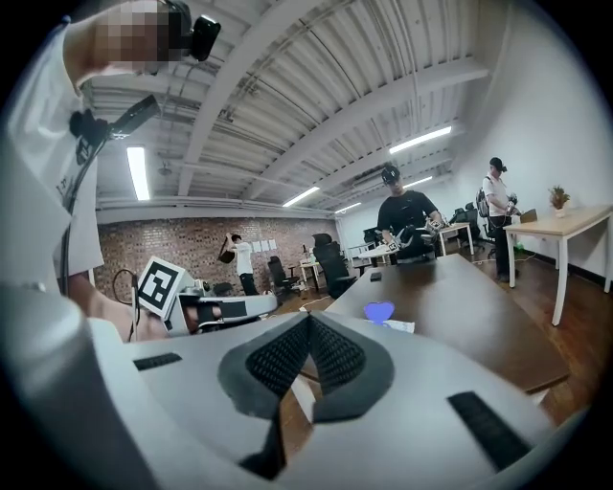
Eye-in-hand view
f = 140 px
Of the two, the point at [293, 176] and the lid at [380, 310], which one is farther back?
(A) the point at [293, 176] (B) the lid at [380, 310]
(A) the point at [293, 176]
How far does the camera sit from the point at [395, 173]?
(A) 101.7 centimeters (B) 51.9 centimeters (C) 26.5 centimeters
(A) 101.7 centimeters
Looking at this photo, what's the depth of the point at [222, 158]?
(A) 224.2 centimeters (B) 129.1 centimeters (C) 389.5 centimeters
(A) 224.2 centimeters
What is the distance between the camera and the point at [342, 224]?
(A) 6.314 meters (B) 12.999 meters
(A) 6.314 meters
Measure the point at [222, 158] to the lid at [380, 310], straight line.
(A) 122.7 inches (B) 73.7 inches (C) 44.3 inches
(A) 122.7 inches
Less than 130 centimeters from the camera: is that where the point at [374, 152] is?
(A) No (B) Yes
(A) No
